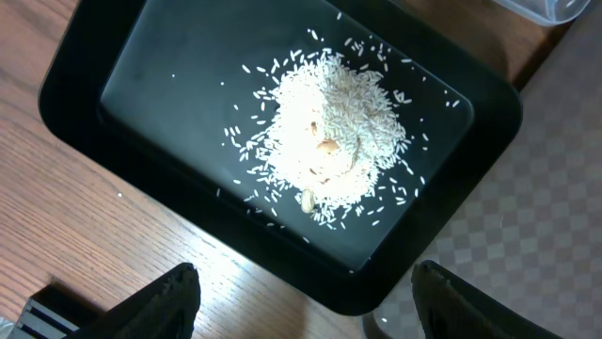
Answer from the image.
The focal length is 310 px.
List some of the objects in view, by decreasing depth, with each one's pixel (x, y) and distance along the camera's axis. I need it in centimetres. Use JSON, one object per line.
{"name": "beige nut", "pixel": [308, 201], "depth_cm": 23.7}
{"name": "gray checkered mat", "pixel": [529, 236], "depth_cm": 23.4}
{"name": "black tray", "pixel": [148, 91], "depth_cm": 23.3}
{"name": "beige nut", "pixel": [327, 147], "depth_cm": 21.5}
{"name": "white rice pile", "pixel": [332, 133], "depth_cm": 21.5}

